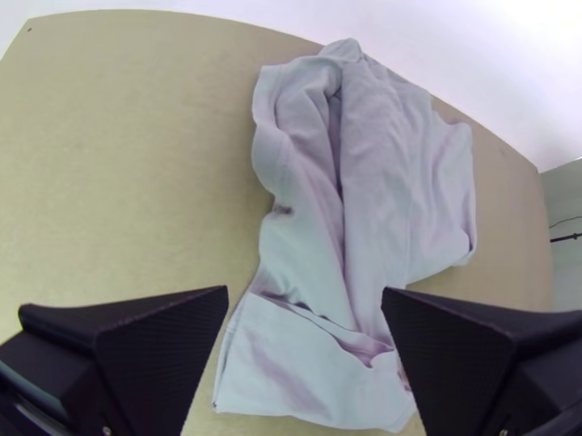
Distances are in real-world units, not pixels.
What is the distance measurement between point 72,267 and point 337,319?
0.758 feet

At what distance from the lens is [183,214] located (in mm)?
217

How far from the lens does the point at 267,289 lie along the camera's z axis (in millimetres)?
230

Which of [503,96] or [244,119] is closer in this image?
[244,119]

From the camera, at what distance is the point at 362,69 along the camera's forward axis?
27.0cm

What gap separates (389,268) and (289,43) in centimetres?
28.5

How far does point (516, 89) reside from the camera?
1.187 ft

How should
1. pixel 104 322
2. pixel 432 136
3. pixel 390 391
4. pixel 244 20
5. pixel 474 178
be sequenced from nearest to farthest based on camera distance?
pixel 104 322
pixel 390 391
pixel 244 20
pixel 432 136
pixel 474 178

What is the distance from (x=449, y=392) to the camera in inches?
2.22

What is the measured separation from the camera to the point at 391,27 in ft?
0.966

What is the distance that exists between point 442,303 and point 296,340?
0.610 feet

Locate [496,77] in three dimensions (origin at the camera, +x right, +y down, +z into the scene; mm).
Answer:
(359, -254, 346)

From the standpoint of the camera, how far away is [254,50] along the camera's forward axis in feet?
0.898

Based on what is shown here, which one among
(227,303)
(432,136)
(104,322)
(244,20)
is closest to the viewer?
(104,322)

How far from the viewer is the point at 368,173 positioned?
0.264m

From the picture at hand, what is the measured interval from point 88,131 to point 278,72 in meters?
0.197

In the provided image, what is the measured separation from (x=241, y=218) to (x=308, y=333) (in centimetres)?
11.7

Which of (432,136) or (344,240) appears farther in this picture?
(432,136)

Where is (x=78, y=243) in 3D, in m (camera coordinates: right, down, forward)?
(-0.173, 0.020, 0.177)

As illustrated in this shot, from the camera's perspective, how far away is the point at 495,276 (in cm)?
38.1

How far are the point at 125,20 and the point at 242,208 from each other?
0.879ft

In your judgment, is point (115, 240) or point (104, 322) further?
point (115, 240)

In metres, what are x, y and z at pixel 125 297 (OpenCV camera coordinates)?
(-0.131, 0.062, 0.186)
